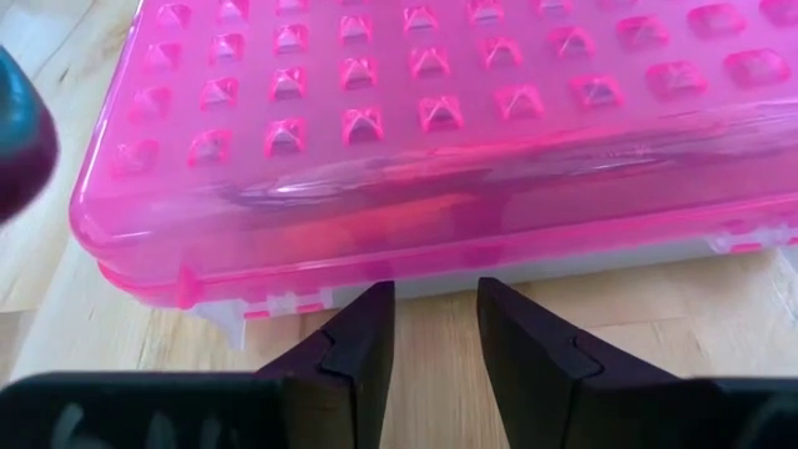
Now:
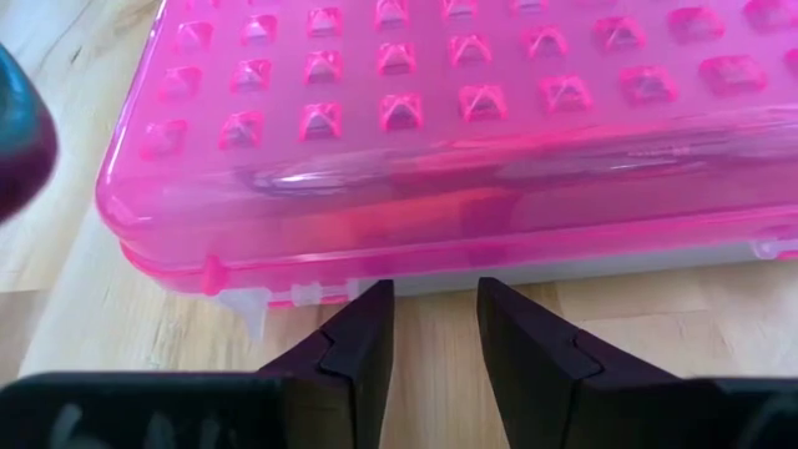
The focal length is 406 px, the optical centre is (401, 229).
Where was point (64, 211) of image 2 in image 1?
[49, 232]
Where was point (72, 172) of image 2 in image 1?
[58, 193]
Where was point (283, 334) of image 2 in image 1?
[264, 345]
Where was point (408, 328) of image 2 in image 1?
hidden
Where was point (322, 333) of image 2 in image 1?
on the gripper
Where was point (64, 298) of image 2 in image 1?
[49, 318]
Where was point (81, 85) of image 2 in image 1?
[67, 107]
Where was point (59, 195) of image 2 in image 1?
[44, 216]
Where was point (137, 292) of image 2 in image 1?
[122, 309]
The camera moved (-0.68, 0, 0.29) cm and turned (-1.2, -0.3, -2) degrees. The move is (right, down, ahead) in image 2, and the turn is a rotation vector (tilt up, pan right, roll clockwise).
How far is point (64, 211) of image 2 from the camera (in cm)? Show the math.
Same point in image 1: (49, 232)
Lens distortion: small
Without the rotation = (49, 232) rotated by (1.2, 0.3, 2) degrees = (53, 211)
Disparity in x = 53 - 64 = -11 px
Pixels from centre = 53 - 401 = -348 px
Depth = (focal length * move right - pixels from centre * move ahead) / disparity = (406 * (-0.68) - (-348) * 0.29) / (-11) = (-276.08 - (-100.92)) / (-11) = -175.16 / (-11) = 15.9 cm
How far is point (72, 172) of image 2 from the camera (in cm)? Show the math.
Same point in image 1: (58, 193)
Lens distortion: small
Without the rotation = (58, 193) rotated by (1.2, 0.3, 2) degrees = (62, 173)
Disparity in x = 62 - 72 = -10 px
Pixels from centre = 62 - 401 = -339 px
Depth = (focal length * move right - pixels from centre * move ahead) / disparity = (406 * (-0.68) - (-339) * 0.29) / (-10) = (-276.08 - (-98.31)) / (-10) = -177.77 / (-10) = 17.8 cm
